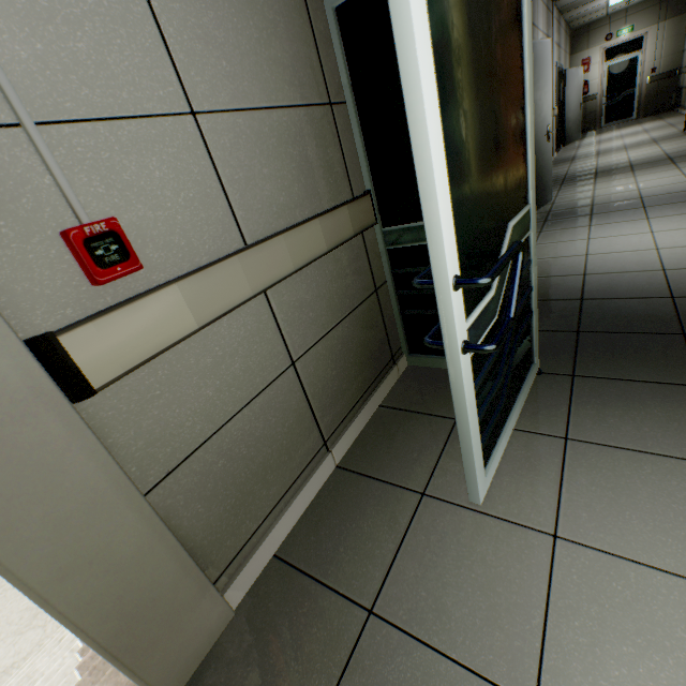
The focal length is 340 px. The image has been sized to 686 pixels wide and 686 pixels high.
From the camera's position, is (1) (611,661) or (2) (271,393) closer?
(1) (611,661)

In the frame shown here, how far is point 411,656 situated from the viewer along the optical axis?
105 centimetres

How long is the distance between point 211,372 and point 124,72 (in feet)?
2.96

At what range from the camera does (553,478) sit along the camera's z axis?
1423mm

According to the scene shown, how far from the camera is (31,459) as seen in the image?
2.63 ft

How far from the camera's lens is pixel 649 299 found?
2355 mm

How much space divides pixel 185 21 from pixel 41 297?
96cm

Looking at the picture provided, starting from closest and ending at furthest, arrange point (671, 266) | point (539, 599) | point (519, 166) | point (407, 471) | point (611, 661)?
1. point (611, 661)
2. point (539, 599)
3. point (519, 166)
4. point (407, 471)
5. point (671, 266)

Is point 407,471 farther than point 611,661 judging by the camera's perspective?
Yes

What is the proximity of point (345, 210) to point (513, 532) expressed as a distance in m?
1.57

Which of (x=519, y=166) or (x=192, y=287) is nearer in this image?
(x=192, y=287)

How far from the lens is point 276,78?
4.54 feet

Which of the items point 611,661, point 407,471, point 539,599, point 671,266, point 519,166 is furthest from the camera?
point 671,266

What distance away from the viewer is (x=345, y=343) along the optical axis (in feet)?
6.11

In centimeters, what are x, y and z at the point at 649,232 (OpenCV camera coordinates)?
(299, -108, 335)

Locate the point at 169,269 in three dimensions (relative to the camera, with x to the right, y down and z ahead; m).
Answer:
(-0.54, -0.23, 1.07)

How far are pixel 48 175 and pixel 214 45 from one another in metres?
0.74

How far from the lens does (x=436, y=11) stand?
0.82m

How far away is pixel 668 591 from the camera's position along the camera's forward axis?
1021 mm

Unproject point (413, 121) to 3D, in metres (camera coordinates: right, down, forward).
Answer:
(0.17, -0.52, 0.81)

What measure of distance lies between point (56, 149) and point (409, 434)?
1766mm

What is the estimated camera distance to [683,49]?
425 inches

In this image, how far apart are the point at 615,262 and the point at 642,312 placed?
98 cm
